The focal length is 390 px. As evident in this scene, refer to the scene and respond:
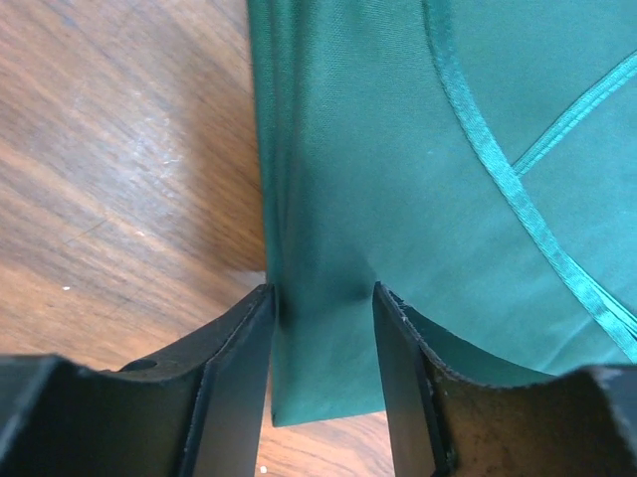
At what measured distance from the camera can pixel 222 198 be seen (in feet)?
0.47

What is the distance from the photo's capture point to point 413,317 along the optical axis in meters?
0.11

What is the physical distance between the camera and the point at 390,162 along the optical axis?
14.8 centimetres

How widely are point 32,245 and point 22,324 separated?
1.40 inches

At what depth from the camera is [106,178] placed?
5.21 inches

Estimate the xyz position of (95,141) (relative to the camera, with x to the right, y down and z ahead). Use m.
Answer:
(-0.076, -0.034, 0.127)

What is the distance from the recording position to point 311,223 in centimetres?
14.9

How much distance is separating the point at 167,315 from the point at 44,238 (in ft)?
0.17

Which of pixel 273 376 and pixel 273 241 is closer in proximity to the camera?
pixel 273 241

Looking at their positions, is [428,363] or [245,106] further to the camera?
[245,106]

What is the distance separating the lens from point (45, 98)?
11.8cm

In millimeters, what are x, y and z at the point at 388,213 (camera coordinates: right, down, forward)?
(25, -13, 158)

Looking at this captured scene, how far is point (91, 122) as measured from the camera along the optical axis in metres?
0.12

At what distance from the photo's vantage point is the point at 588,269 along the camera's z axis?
0.20 metres

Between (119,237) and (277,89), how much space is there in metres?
0.08

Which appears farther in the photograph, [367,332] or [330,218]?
[367,332]

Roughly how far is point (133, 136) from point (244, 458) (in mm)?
104

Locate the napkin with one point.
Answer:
(418, 179)
